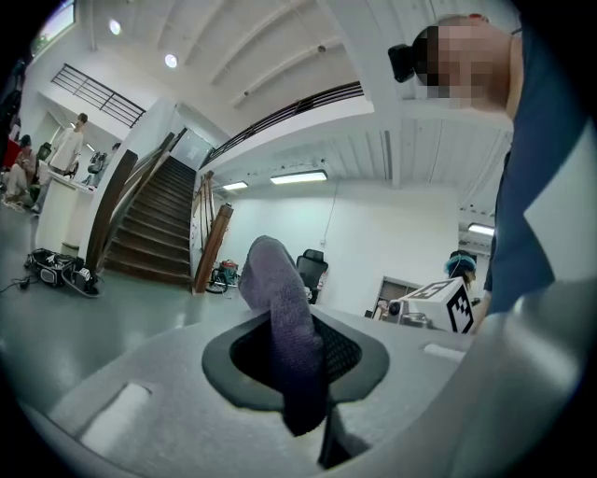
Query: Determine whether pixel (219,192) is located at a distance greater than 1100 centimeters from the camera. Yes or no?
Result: No.
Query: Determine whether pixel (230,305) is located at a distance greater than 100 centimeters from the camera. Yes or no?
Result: Yes.
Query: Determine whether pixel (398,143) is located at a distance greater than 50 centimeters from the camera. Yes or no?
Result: Yes.
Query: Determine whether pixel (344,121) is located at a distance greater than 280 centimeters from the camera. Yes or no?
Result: No.
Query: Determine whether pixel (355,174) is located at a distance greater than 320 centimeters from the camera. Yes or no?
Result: No.
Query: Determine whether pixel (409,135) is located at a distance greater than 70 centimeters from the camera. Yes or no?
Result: Yes.
